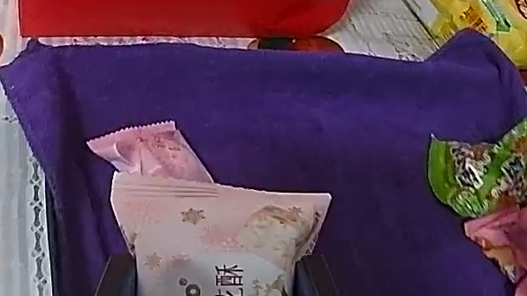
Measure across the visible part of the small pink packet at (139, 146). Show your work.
True size ≈ 5.3 cm
Opposite edges: (91, 140), (194, 154)
Size in the image = √((194 - 91)² + (154 - 140)²) = 104 px
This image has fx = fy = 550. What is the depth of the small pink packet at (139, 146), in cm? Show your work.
Depth = focal length × true size / size in the image = 550 × 5.3 / 104 = 28.0 cm
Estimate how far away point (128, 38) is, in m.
0.34
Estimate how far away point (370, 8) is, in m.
0.45
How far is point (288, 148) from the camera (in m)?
0.31
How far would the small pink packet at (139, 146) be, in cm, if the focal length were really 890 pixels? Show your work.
Depth = focal length × true size / size in the image = 890 × 5.3 / 104 = 45.4 cm
